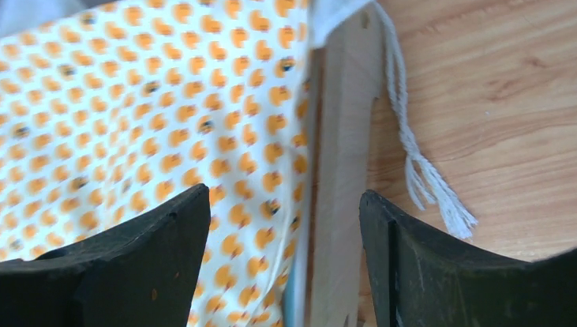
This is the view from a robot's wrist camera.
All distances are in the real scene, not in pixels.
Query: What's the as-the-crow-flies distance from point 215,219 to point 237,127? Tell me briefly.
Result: Just about 73 millimetres.
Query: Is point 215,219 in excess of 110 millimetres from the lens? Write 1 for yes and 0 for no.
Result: 1
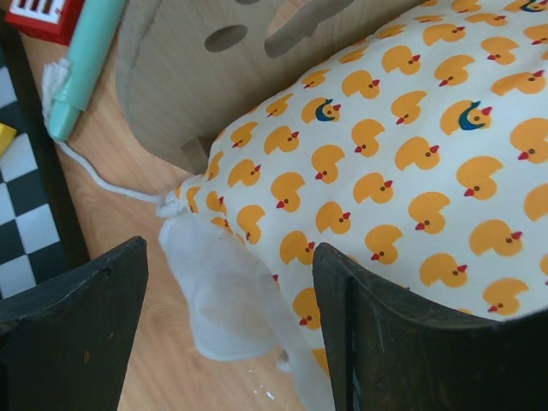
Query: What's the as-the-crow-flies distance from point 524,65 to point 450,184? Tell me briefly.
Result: Just about 51 millimetres.
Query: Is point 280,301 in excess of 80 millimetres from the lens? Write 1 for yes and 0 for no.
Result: 1
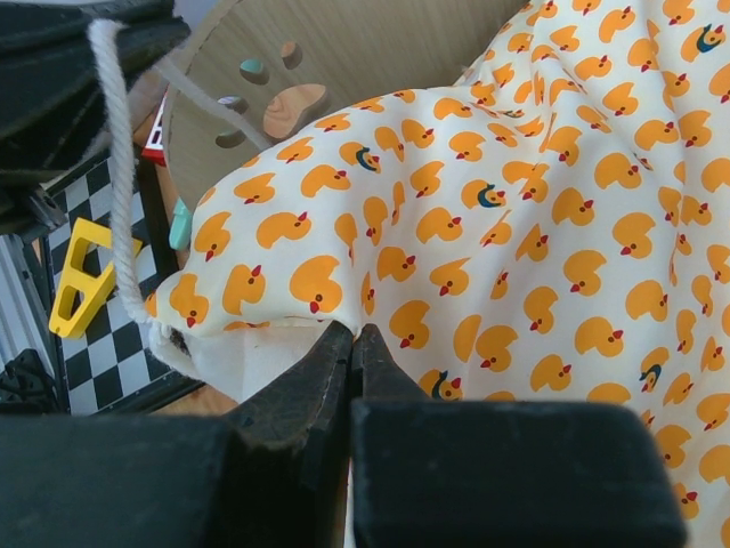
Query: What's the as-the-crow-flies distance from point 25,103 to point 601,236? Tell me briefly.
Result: Just about 208 millimetres.
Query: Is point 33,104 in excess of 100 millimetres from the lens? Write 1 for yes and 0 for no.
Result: 1
